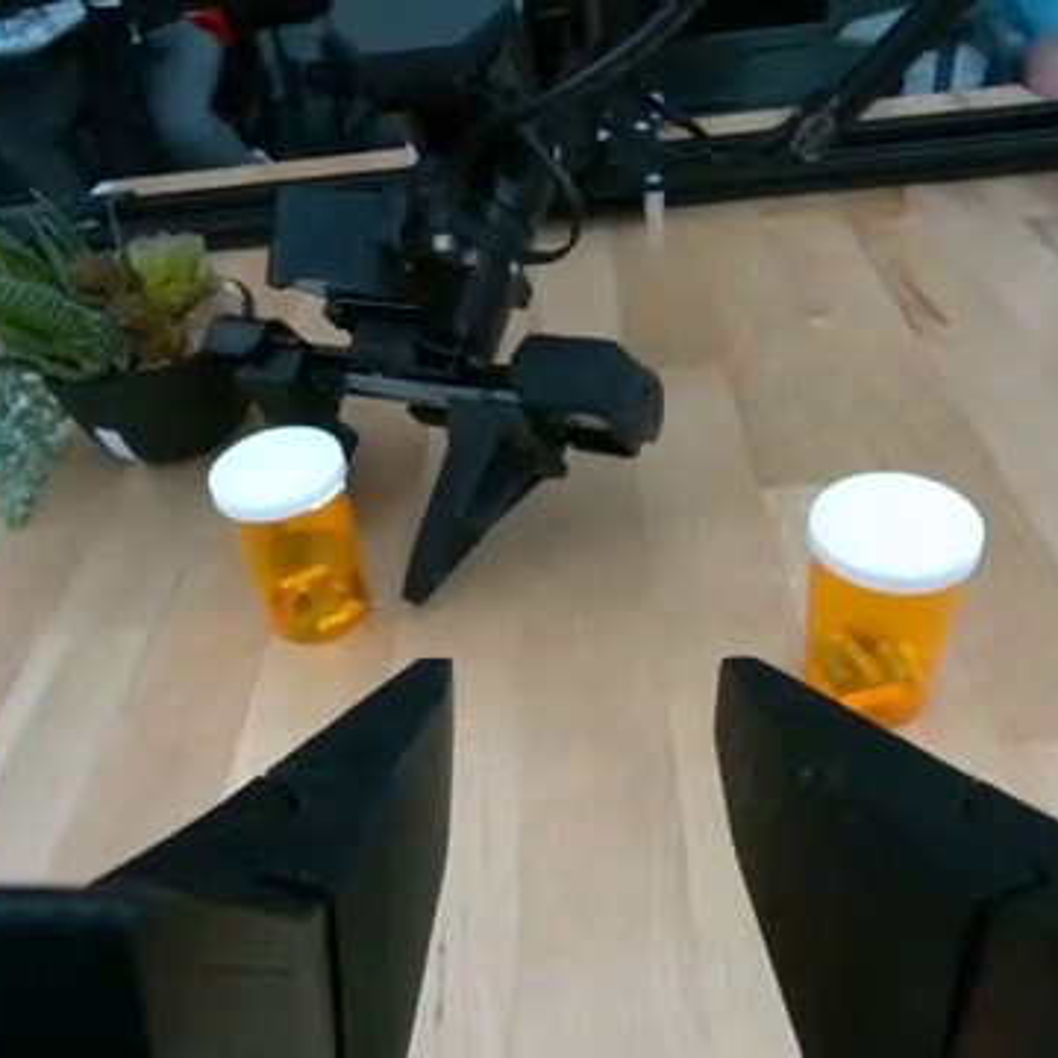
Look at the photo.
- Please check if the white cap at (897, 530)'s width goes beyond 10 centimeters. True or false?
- False
